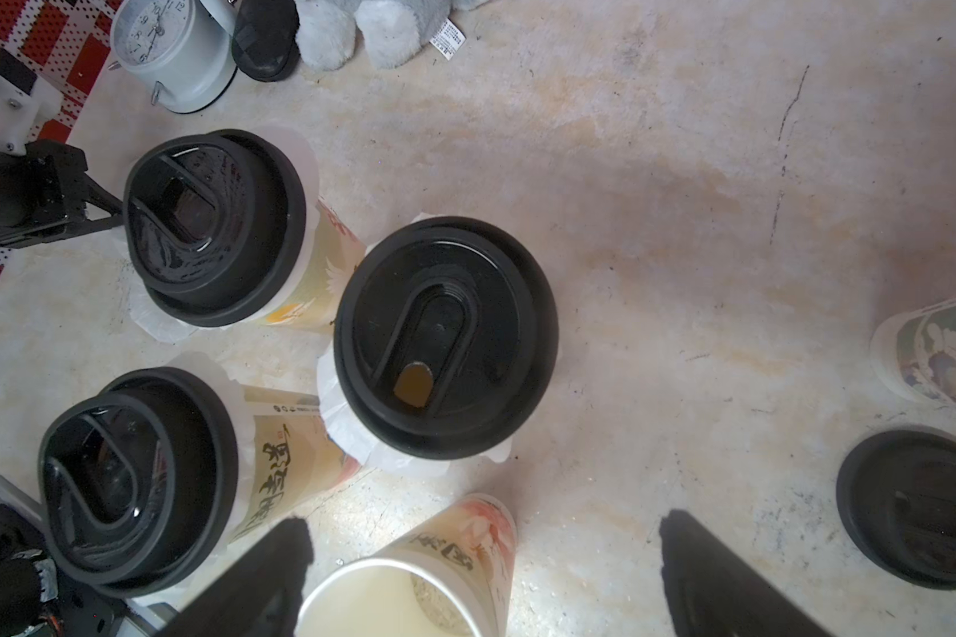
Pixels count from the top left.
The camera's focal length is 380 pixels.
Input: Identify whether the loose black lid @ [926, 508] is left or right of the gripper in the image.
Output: right
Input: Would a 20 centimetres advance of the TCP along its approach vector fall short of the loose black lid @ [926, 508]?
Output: no
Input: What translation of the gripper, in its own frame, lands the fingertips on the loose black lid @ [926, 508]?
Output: right 27.8 centimetres, down 11.3 centimetres, forward 10.8 centimetres
